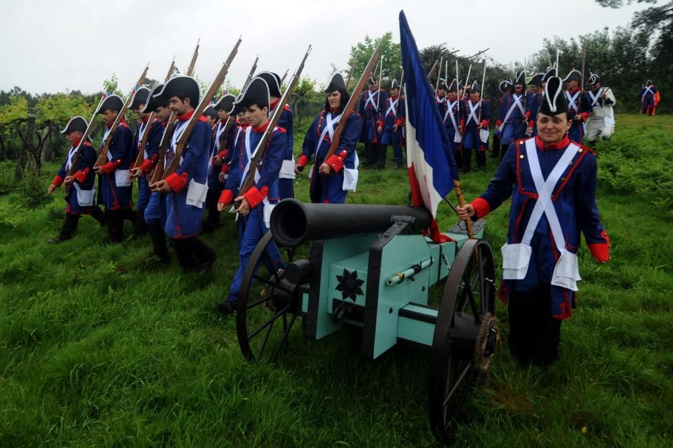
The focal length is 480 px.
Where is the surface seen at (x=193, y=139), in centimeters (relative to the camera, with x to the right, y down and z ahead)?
(-145, -85, 488)

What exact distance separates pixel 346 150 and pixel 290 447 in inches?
138

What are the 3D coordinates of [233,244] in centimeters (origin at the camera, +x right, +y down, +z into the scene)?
(-137, 28, 643)

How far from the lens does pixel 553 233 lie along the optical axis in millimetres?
3062

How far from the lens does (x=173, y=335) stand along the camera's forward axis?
3.70m

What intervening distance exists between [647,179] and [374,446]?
307 inches

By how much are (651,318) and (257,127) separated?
383cm

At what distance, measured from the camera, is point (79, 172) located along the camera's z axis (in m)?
6.76

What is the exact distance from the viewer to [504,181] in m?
3.41

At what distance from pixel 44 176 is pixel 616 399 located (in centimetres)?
1235

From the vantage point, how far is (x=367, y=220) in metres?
2.85

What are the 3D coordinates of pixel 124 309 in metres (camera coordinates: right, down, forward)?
(-1.83, 0.74, 4.15)

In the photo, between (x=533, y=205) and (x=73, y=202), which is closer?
(x=533, y=205)

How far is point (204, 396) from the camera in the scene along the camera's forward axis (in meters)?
2.82

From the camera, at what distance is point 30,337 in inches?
140

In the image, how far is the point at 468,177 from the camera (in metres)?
10.6

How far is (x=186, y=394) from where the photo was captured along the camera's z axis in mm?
2850

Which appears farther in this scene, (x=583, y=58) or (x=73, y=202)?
(x=583, y=58)

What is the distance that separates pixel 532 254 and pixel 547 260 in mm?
99

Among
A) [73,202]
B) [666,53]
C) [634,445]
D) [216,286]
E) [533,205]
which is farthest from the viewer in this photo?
[666,53]

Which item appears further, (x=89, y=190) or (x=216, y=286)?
(x=89, y=190)

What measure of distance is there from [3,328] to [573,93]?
431 inches

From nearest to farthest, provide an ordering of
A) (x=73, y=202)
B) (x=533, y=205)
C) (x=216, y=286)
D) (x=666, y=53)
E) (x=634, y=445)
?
(x=634, y=445) → (x=533, y=205) → (x=216, y=286) → (x=73, y=202) → (x=666, y=53)
